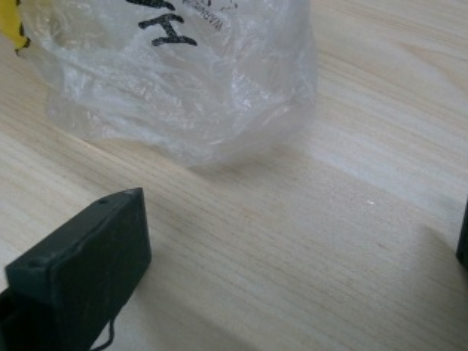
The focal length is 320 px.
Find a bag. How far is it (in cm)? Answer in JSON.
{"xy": [182, 76], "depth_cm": 9.1}
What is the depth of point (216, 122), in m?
0.090
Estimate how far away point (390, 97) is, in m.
0.127
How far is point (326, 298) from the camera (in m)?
0.093
